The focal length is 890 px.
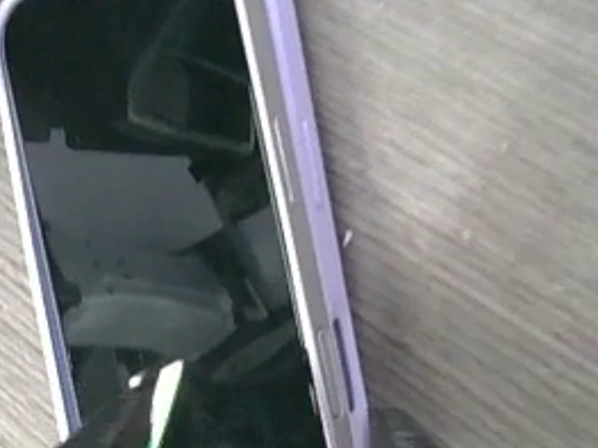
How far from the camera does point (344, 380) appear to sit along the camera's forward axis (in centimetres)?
17.9

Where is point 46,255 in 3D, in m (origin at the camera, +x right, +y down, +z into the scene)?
(-0.059, 0.008, 0.206)

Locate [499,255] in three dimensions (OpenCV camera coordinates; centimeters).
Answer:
(3.8, 0.6, 17.2)

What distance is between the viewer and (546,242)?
6.61 inches

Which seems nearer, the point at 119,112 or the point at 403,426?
the point at 403,426

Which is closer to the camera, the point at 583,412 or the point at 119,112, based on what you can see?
the point at 583,412

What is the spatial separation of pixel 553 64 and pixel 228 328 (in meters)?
0.081

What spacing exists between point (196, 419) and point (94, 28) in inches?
3.44

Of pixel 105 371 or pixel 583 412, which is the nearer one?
pixel 583 412

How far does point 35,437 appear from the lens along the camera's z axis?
22.4cm

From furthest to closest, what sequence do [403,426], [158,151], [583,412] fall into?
1. [158,151]
2. [583,412]
3. [403,426]

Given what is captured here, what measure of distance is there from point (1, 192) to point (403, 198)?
0.108 meters

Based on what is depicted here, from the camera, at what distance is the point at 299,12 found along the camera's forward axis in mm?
190

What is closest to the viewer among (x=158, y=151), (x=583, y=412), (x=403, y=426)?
(x=403, y=426)

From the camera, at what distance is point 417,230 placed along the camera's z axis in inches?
7.04

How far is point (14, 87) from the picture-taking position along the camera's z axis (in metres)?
0.207

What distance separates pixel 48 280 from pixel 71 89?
0.144ft

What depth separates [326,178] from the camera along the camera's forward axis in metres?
0.187

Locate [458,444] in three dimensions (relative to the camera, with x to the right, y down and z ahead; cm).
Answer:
(3.2, 4.4, 17.5)

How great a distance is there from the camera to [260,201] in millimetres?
181

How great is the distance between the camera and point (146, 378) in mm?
195

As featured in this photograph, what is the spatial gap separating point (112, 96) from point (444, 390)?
0.309ft
